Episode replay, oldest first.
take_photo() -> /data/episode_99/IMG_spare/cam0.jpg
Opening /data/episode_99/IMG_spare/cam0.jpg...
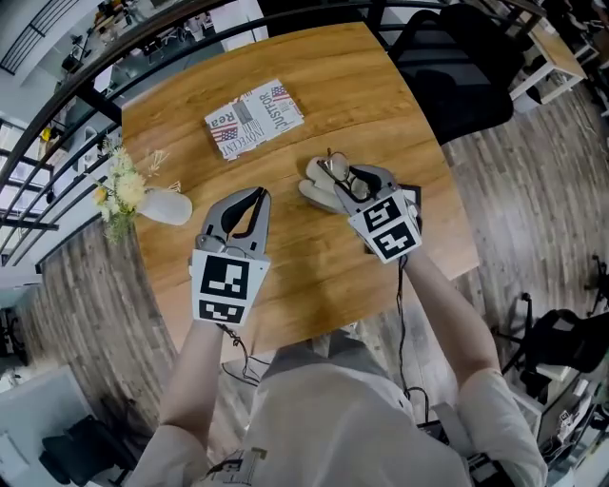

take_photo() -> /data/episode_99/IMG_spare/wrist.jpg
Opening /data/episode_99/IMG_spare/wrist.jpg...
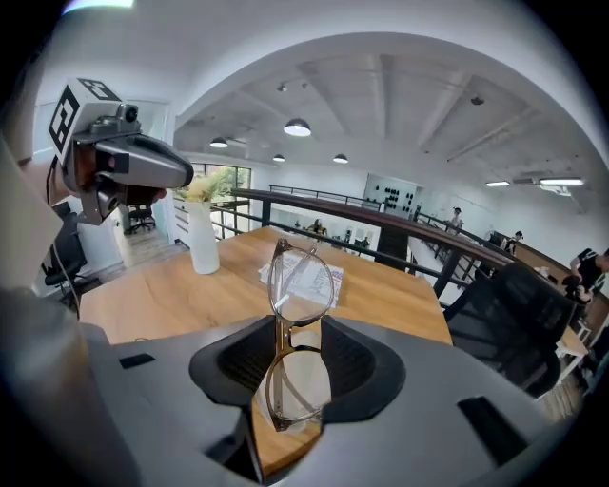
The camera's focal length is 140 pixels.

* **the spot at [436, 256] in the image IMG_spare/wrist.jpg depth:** 2.9 metres
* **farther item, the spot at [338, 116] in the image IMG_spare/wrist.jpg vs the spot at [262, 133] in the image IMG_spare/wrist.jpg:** the spot at [262, 133] in the image IMG_spare/wrist.jpg
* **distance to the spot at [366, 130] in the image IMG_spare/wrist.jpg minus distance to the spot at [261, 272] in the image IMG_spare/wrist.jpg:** 3.7 metres
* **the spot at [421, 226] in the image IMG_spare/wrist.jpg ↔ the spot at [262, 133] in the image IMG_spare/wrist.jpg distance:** 6.3 metres
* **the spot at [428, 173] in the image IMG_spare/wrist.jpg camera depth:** 4.3 metres
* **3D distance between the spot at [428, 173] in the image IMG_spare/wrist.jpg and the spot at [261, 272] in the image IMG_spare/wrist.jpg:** 7.1 metres
